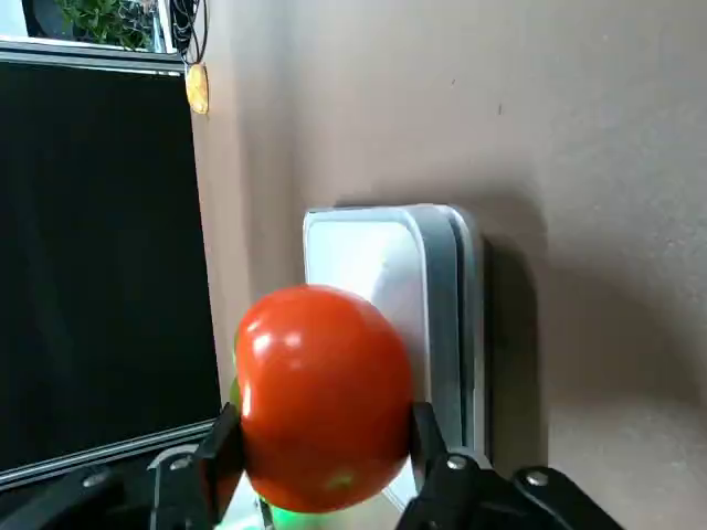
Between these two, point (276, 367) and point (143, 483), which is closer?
point (143, 483)

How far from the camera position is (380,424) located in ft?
0.418

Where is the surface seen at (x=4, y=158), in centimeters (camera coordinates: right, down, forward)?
(-80.8, -25.1, 98.0)

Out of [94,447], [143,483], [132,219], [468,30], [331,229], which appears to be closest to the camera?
[143,483]

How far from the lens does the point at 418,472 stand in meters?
0.130

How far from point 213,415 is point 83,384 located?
41.2cm

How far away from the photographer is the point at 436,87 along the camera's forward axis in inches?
7.77

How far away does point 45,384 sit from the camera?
1.117 m

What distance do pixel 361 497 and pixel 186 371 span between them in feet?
4.331

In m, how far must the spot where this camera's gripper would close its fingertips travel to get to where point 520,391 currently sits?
0.077

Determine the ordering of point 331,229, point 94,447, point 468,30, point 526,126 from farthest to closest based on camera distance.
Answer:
point 94,447
point 331,229
point 468,30
point 526,126

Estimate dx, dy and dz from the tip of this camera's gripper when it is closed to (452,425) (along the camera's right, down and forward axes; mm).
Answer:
(46, 7, 10)

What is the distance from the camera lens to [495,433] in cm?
18.7

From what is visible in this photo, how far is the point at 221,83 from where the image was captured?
724 mm

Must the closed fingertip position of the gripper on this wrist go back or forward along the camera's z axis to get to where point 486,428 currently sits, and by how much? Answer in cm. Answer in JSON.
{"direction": "forward", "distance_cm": 2.1}

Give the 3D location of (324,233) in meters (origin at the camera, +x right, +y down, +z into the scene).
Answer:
(-0.018, -0.019, 0.249)

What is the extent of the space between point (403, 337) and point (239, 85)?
0.537 m

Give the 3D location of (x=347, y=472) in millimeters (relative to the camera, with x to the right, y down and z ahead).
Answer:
(-2, 60, 124)

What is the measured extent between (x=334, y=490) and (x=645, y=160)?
0.129 m

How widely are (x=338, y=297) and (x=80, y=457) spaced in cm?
141.9

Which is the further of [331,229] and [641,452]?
[331,229]

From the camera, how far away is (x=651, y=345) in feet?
0.399

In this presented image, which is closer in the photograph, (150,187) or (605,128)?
(605,128)

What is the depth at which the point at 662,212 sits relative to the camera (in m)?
0.115

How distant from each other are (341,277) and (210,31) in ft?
2.414

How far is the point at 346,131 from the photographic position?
0.956ft

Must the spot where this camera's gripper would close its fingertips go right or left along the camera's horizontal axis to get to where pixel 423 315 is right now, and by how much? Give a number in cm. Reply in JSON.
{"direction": "right", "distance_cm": 3.4}
